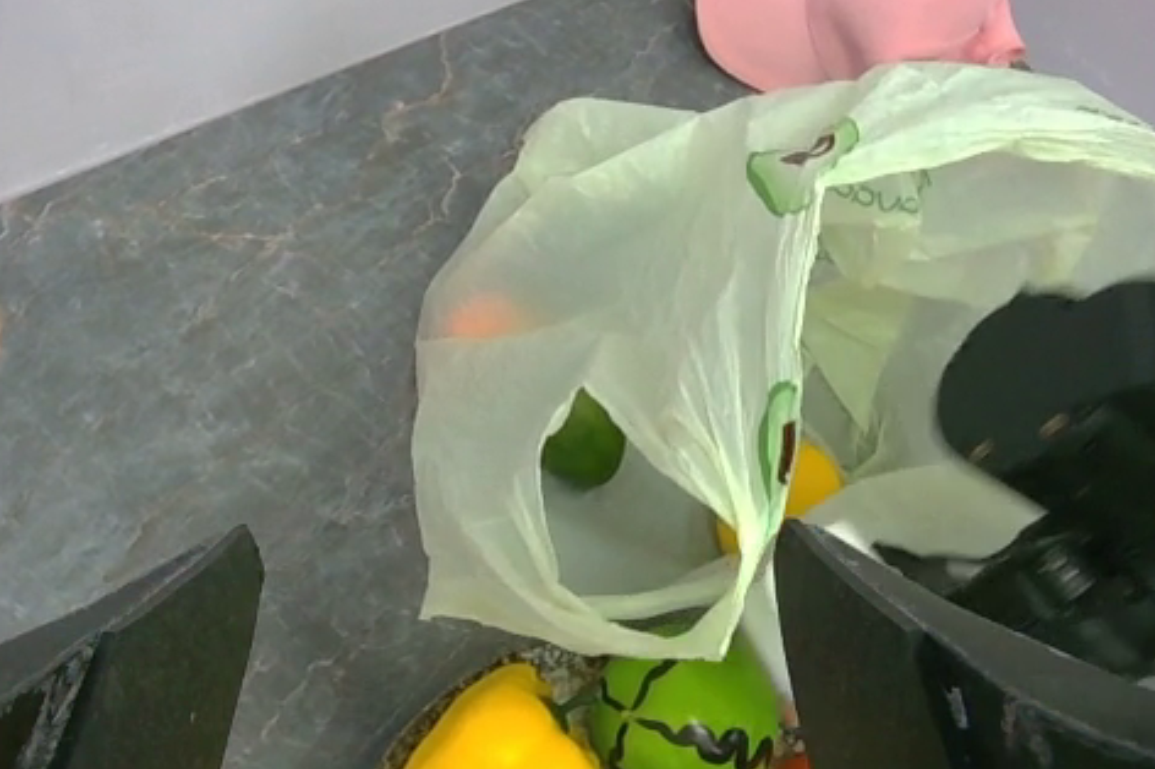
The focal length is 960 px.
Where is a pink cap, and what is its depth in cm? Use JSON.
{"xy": [786, 20], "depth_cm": 68.1}
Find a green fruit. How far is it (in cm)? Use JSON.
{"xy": [683, 731], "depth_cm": 39.9}
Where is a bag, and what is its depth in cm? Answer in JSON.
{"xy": [752, 273], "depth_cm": 30.8}
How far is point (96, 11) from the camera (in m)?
0.491
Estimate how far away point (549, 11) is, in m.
0.693
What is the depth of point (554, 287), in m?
0.437
